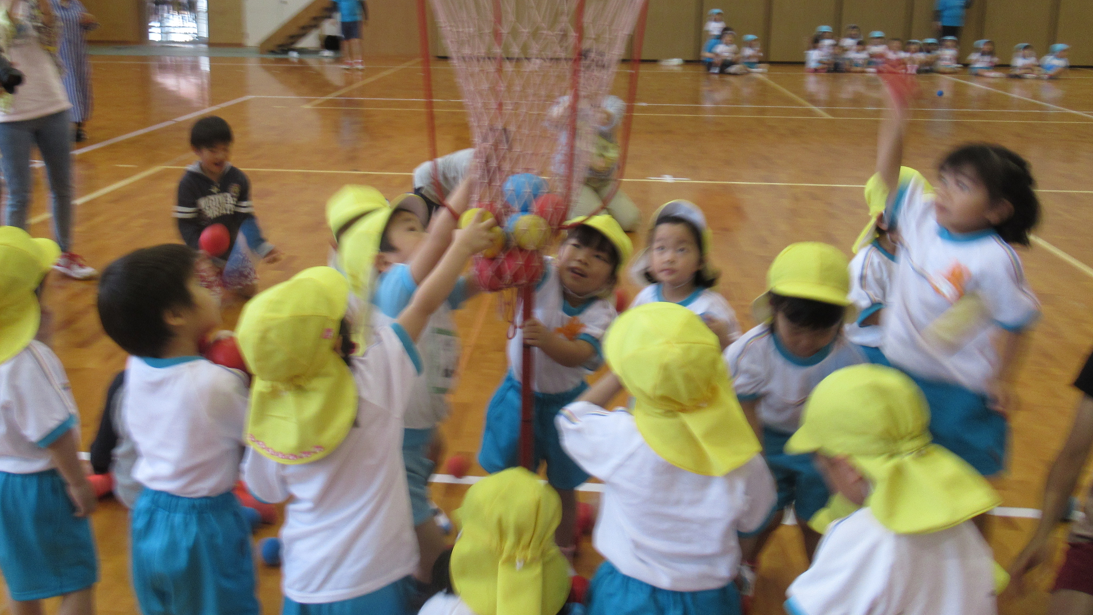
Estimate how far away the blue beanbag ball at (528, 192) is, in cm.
227.9
